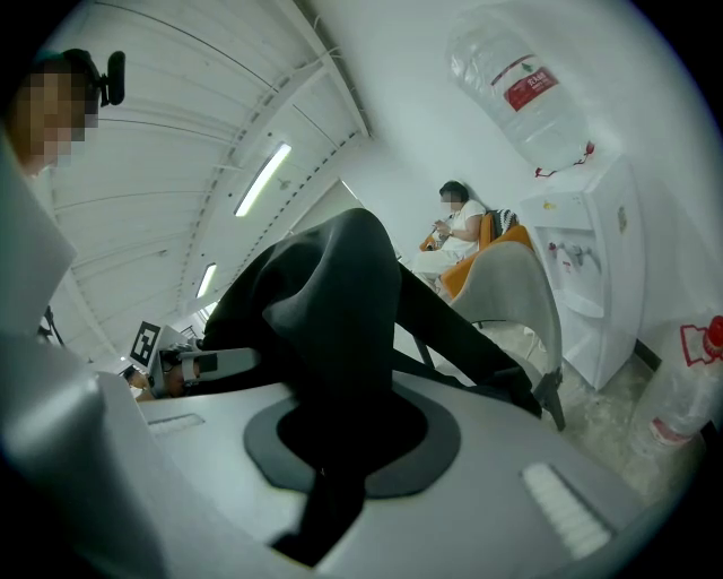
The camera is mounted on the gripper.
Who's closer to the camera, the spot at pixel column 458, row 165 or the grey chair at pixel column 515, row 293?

the grey chair at pixel column 515, row 293

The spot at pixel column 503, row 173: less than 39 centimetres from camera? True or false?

false

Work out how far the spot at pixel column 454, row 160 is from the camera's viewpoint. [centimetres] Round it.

112 centimetres

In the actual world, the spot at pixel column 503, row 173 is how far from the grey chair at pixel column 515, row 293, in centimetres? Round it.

83 centimetres

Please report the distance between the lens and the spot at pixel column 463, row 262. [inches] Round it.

41 inches

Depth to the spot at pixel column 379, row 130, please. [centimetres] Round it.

217 centimetres

